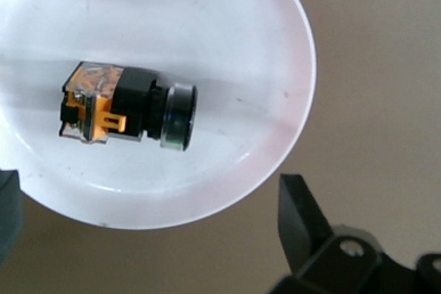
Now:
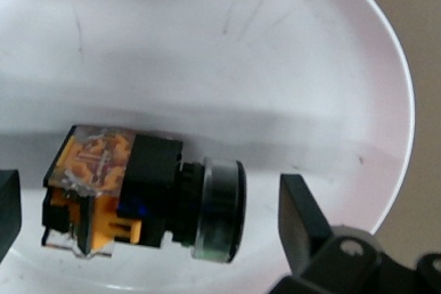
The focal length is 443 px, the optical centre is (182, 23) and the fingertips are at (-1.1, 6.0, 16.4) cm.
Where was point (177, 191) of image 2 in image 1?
[150, 99]
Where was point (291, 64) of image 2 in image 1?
[231, 21]
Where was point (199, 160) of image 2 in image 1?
[167, 86]
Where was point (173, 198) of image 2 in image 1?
[147, 103]
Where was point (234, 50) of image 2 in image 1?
[192, 11]
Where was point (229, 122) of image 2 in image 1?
[189, 63]
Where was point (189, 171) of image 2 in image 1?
[159, 89]
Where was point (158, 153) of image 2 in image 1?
[139, 75]
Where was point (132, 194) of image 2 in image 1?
[120, 99]
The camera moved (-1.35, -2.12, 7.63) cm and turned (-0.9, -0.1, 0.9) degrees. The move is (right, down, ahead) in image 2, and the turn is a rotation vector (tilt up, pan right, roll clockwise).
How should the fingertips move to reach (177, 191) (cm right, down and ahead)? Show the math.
Same point in image 1: (150, 99)
Lens distortion: small
With the camera's turn undone = (150, 99) rotated by (0.9, 0.1, -0.9) degrees = (152, 92)
Disparity in y = 92 - 191 = -99 px
Pixels from centre = 92 - 23 = 69 px
Depth = (focal length * move down - pixels from centre * move ahead) / disparity = (443 * (-2.12) - 69 * 7.63) / (-99) = (-939.16 - 526.47) / (-99) = -1465.63 / (-99) = 14.8 cm
Right of the camera = (x - centre x) * depth / focal length = (177 - 182) * 14.8 / 443 = -0.2 cm
Down from the camera = (y - centre y) * depth / focal length = (191 - 23) * 14.8 / 443 = 5.6 cm
Offset = (right, down, depth) - fingertips = (-0.2, 5.6, 14.8) - (-1.1, 6.0, 16.4) = (0.9, -0.4, -1.6) cm
Would closing now pinch that exact spot? yes
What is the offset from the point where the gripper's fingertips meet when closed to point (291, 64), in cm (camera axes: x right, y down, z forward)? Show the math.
Same point in image 1: (231, 21)
Lens distortion: small
With the camera's turn undone = (231, 21) rotated by (0.9, 0.1, -0.9) degrees = (232, 13)
Disparity in x = 232 - 291 = -59 px
Pixels from centre = 232 - 182 = 50 px
Depth = (focal length * move right - pixels from centre * move ahead) / disparity = (443 * (-1.35) - 50 * 7.63) / (-59) = (-598.05 - 381.5) / (-59) = -979.55 / (-59) = 16.6 cm
Right of the camera = (x - centre x) * depth / focal length = (291 - 182) * 16.6 / 443 = 4.1 cm
Down from the camera = (y - centre y) * depth / focal length = (64 - 23) * 16.6 / 443 = 1.5 cm
Offset = (right, down, depth) - fingertips = (4.1, 1.5, 16.6) - (-1.1, 6.0, 16.4) = (5.2, -4.5, 0.2) cm
Would closing now pinch that exact spot? no
